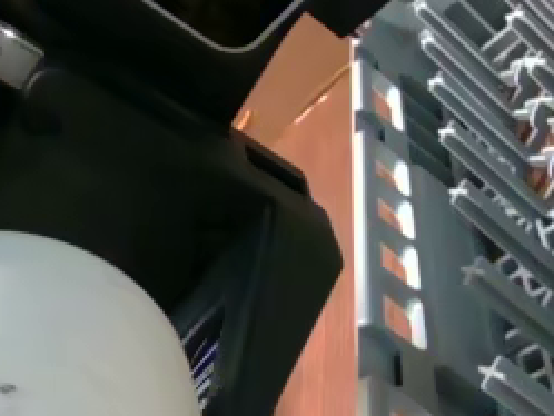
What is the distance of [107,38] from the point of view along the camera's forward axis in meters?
0.134

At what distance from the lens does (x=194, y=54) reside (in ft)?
0.443

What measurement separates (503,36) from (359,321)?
0.306 meters

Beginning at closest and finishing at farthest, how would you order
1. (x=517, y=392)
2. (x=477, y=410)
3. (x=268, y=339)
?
(x=268, y=339)
(x=517, y=392)
(x=477, y=410)

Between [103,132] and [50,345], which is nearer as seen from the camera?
[50,345]

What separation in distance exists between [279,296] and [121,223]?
36 millimetres

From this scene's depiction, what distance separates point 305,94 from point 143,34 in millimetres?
722

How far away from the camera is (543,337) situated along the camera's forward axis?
312 mm

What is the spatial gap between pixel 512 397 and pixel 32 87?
0.202 metres

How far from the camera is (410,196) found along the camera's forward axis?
425 millimetres

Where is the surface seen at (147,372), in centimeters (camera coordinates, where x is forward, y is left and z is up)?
(8.8, 1.6, -2.1)

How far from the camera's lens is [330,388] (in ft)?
1.589

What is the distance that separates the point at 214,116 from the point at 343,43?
0.690 m

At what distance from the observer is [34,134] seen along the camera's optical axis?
0.436 feet

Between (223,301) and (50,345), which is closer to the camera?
(50,345)

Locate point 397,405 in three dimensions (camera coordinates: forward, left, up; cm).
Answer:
(30.1, -5.0, -8.3)

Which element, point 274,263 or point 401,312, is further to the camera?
point 401,312

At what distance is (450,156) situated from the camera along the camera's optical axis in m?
0.488

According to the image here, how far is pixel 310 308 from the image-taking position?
0.136 metres

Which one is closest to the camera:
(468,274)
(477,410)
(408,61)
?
(468,274)

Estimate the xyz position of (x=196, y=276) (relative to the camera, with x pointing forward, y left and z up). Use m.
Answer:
(0.150, 0.017, -0.015)

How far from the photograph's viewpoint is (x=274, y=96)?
871 mm

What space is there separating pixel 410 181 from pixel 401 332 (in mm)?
120
